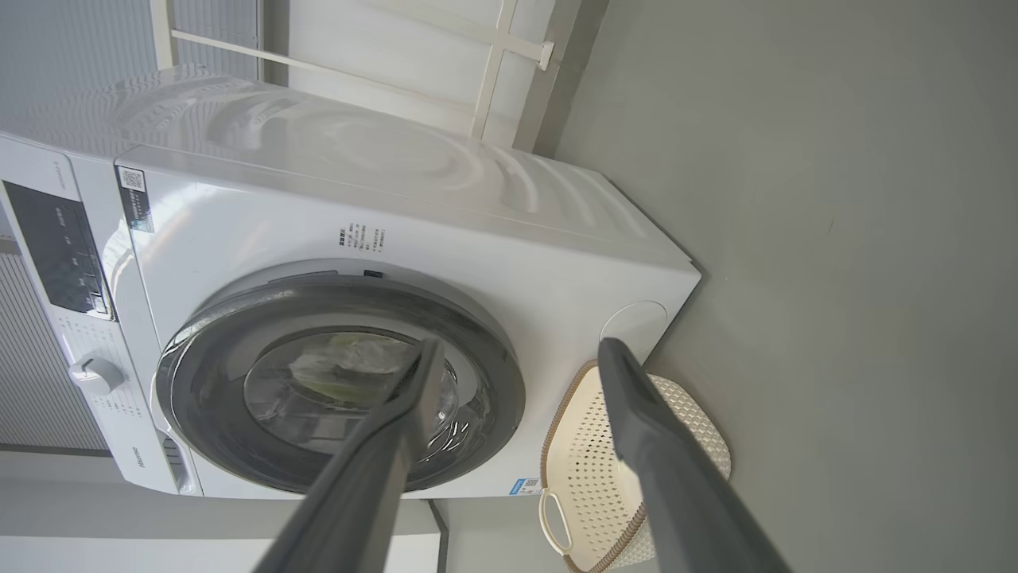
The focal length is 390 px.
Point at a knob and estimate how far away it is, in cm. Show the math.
Pixel: (95, 373)
Edge pixels: (83, 358), (111, 393)
Size in pixels = √((111 - 83)² + (393 - 358)²) = 45 px
Real size ≈ 5.2 cm
Distance = focal length · real size / size in pixels = 390 · 5.2 / 45 = 45.1 cm
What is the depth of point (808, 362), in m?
0.394
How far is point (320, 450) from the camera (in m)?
0.606
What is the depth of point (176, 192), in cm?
34.6
